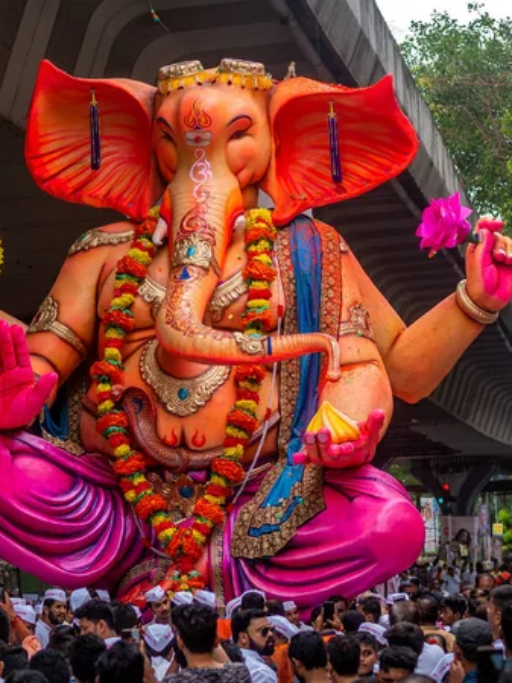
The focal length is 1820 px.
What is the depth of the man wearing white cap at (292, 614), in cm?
1036.7
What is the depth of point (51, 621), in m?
10.852
